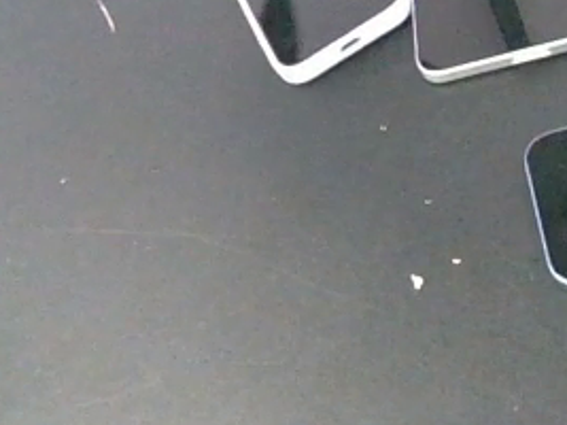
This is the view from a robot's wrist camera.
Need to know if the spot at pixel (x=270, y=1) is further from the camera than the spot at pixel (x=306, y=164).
Yep.

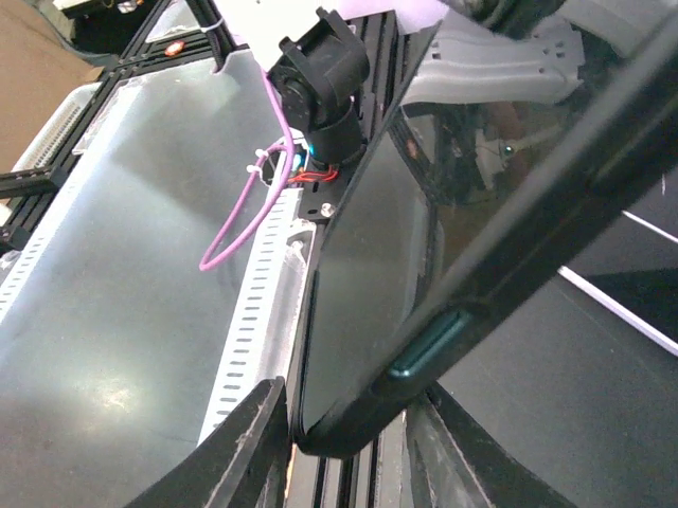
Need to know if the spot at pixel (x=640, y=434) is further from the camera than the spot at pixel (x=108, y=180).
Nope.

